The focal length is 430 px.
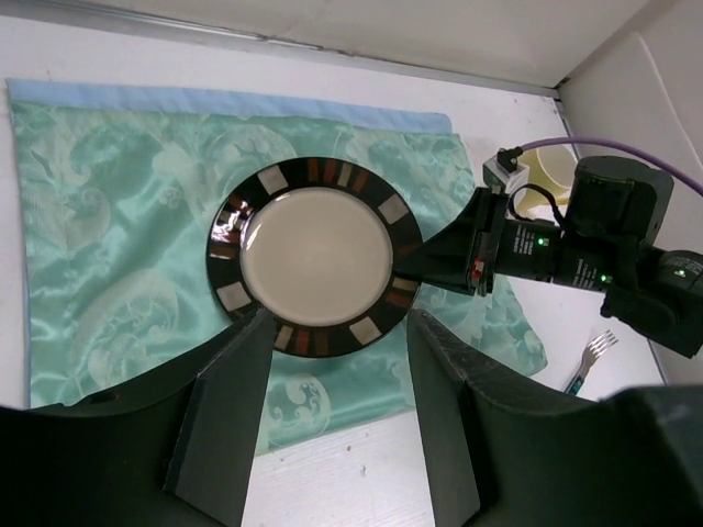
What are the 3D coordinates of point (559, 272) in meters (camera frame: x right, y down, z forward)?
(0.188, 0.003, 0.392)

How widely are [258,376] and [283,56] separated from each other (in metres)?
0.541

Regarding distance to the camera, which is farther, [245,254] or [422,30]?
[422,30]

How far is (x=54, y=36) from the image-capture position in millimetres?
439

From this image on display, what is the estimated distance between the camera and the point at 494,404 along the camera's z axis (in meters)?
0.065

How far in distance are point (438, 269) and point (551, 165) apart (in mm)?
290

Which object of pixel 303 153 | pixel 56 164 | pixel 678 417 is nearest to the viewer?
pixel 678 417

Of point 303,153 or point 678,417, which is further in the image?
point 303,153

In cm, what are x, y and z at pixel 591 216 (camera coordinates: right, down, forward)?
(20.0, -4.5, 36.0)

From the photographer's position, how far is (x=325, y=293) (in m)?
0.446

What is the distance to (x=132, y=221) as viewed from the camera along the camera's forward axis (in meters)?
0.409

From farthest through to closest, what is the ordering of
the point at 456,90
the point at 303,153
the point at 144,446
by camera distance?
1. the point at 456,90
2. the point at 303,153
3. the point at 144,446

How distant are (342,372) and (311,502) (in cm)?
12.5

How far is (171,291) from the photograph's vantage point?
0.403 meters

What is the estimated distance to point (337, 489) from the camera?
41.8 centimetres

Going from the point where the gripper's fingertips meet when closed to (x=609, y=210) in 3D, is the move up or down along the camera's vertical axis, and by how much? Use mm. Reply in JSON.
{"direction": "up", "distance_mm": 65}

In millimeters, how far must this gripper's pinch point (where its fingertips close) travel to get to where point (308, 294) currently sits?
296

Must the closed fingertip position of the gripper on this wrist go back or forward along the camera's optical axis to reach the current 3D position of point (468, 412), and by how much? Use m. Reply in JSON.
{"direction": "back", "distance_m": 0.079}

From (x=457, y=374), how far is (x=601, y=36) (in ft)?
2.930

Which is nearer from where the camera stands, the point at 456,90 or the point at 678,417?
the point at 678,417

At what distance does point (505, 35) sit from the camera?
68.8 centimetres

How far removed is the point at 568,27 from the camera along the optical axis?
0.706 metres

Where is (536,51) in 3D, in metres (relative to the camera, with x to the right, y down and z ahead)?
(0.318, -0.382, 0.743)

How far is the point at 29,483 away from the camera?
0.044 meters

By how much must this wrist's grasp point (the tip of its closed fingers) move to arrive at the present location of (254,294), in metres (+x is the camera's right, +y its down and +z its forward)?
(-0.094, 0.009, 0.280)

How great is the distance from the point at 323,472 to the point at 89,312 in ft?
0.855

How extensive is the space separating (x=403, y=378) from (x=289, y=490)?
16.5 centimetres
